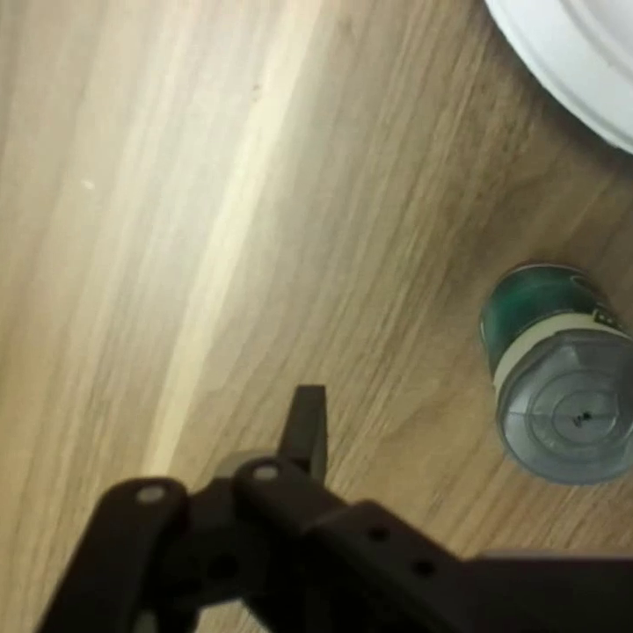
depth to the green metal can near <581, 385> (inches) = 6.5
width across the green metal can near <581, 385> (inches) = 1.7
